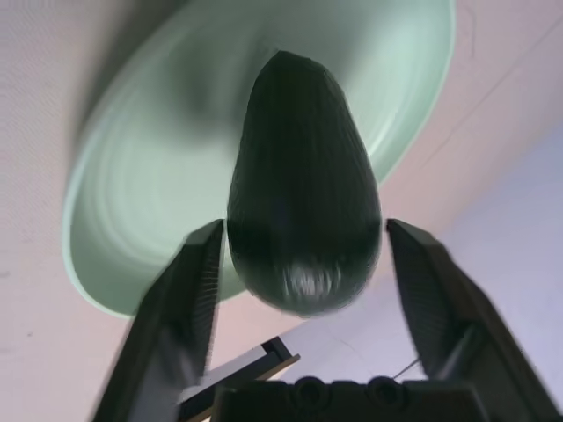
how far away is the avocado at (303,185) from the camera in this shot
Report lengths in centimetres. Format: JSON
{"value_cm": 11.5}

